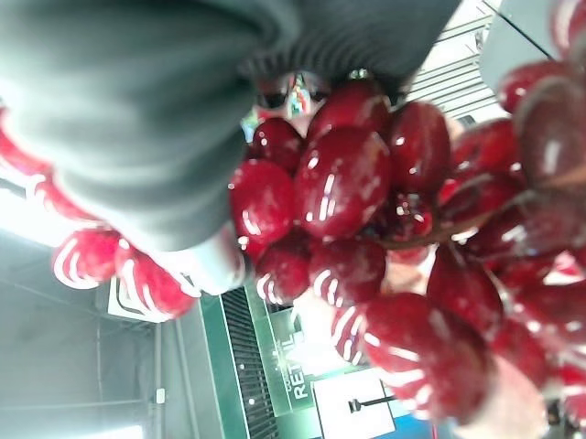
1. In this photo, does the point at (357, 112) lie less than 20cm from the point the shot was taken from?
yes
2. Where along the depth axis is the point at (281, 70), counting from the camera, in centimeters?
Around 7.6cm.
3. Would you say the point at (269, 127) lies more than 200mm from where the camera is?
no
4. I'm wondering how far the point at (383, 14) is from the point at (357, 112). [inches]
0.9in
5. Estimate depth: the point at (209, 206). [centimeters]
The point at (209, 206) sits about 6.8cm away.
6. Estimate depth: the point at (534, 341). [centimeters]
I'd say 8.9cm.
